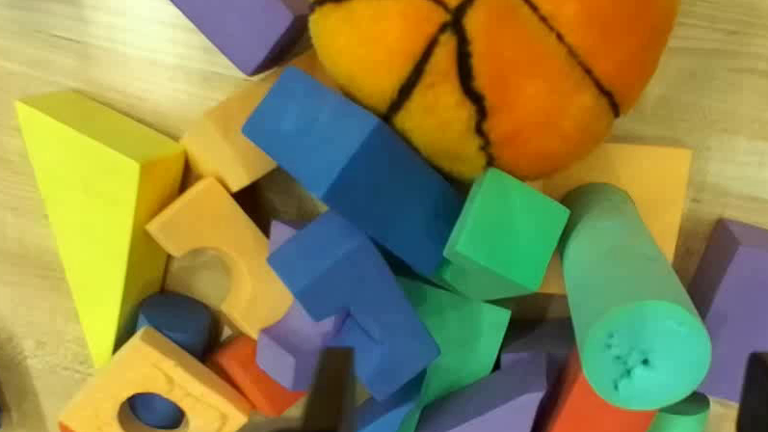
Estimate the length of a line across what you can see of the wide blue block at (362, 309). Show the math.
True size: about 8.3 cm
Opposite edges: (301, 229), (414, 376)
Apparent size = sqrt((414 - 301)^2 + (376 - 229)^2) = 185 px
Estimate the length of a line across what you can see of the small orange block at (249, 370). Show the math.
True size: about 5.0 cm
Opposite edges: (223, 344), (287, 408)
Apparent size = sqrt((287 - 223)^2 + (408 - 344)^2) = 91 px
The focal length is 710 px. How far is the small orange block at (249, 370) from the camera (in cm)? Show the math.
Depth = focal length * true size / apparent size = 710 * 5.0 / 91 = 39.0 cm
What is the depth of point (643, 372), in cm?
20.4
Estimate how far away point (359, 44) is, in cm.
24.2
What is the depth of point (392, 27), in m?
0.23
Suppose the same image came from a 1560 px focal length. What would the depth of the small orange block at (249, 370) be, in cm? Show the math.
Depth = focal length * true size / apparent size = 1560 * 5.0 / 91 = 85.7 cm
